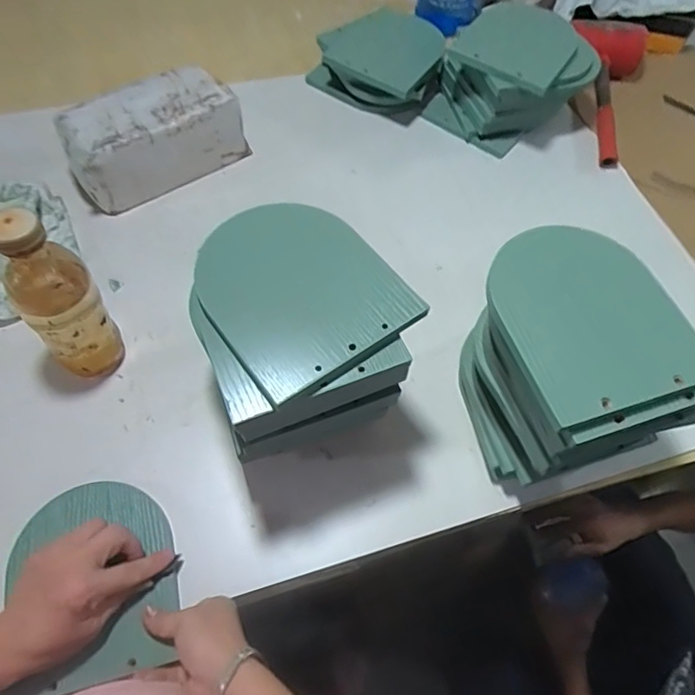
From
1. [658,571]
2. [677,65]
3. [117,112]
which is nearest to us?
[117,112]

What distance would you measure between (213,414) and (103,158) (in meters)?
0.346

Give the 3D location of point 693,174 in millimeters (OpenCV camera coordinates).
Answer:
(594, -297, 903)

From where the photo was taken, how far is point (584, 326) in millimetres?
430

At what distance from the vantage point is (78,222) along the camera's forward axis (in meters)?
0.705

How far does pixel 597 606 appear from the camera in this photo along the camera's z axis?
0.831 meters

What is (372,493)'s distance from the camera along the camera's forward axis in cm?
54.3

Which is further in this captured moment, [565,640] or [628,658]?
[628,658]

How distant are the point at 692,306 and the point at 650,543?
0.627m

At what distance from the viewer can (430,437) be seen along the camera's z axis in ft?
1.863

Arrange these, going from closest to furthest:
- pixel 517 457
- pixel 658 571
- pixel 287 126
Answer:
pixel 517 457, pixel 287 126, pixel 658 571

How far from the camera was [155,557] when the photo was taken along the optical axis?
0.480 m

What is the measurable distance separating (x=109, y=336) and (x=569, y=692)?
875 mm

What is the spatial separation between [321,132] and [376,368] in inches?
20.42

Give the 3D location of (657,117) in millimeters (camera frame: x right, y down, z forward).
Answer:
(547, -406, 930)

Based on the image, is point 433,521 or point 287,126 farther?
point 287,126

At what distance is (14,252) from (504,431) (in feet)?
1.523

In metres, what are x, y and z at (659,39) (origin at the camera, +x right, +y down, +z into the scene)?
(0.563, -0.556, 0.949)

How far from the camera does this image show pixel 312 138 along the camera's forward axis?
79.2 centimetres

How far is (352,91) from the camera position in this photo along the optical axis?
2.751 ft

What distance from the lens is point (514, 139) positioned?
0.810 metres

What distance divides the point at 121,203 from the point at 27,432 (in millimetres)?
320

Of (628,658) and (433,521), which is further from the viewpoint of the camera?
(628,658)
